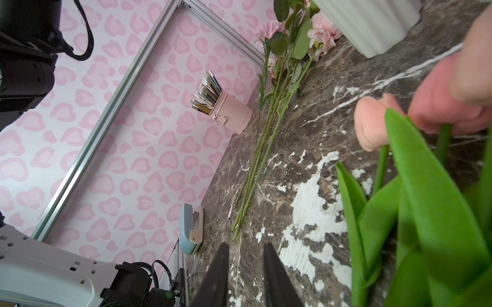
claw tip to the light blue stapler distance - 392 mm.
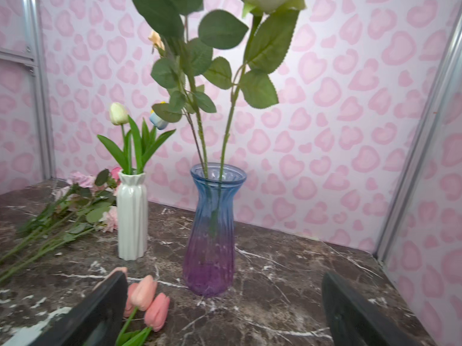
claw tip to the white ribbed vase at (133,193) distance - 354 mm.
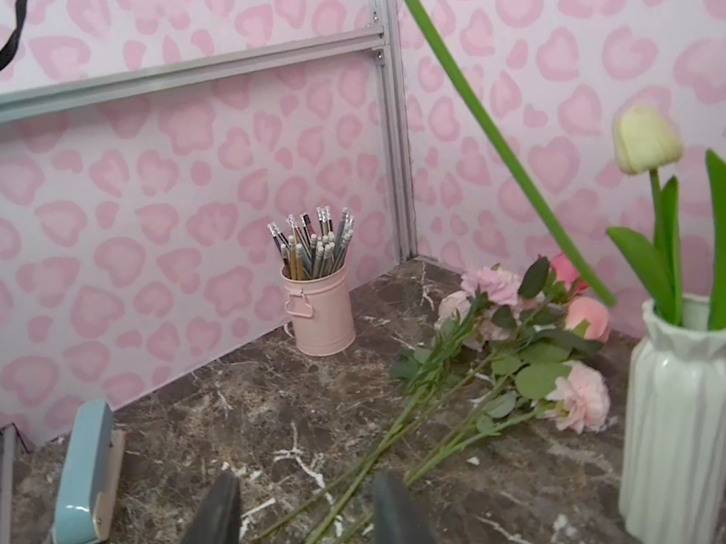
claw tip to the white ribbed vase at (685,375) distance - 317 mm.
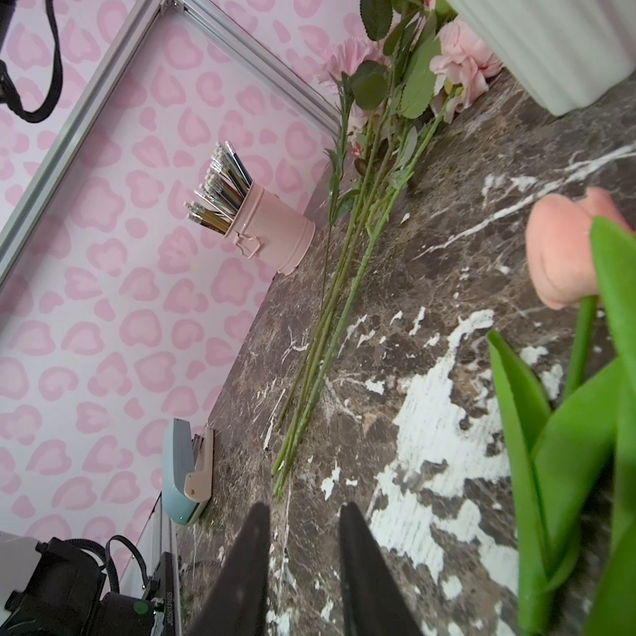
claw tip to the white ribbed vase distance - 234 mm.
